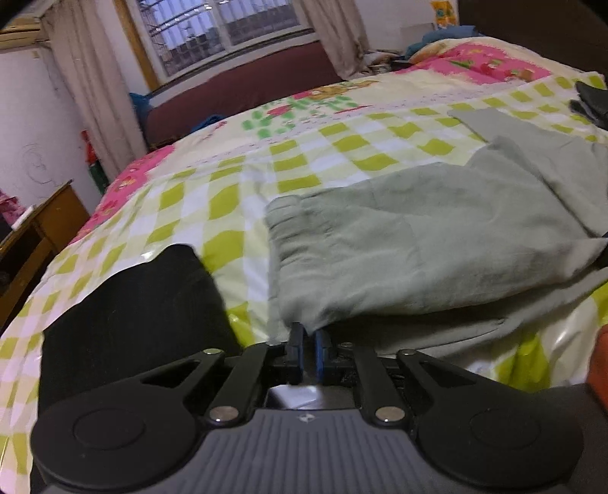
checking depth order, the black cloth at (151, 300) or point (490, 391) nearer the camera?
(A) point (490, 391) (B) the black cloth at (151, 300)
(A) point (490, 391)
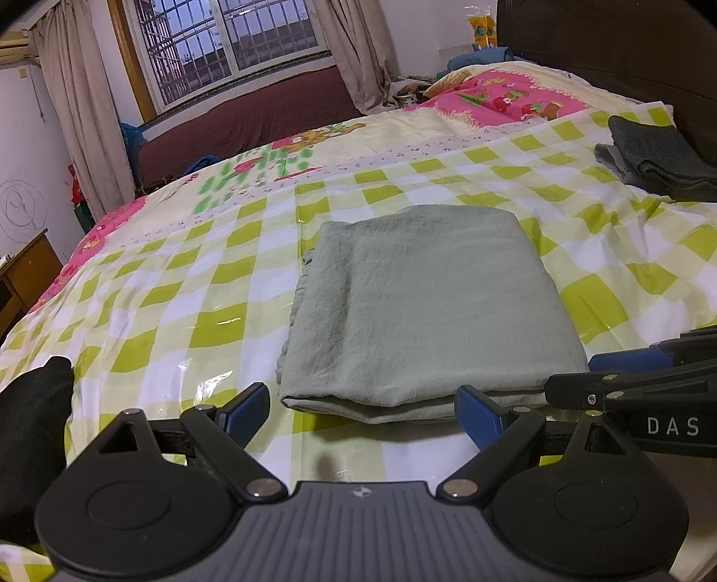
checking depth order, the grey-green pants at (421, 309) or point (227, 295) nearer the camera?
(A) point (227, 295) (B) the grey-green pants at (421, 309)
(B) the grey-green pants at (421, 309)
